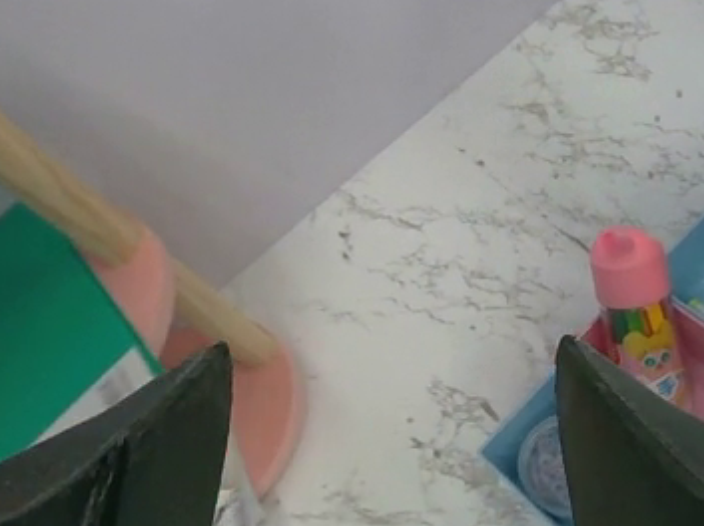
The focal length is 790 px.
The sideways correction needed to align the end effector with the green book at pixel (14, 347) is 23.3 cm to the left.
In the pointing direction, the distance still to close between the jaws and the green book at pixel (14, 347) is 18.1 cm.
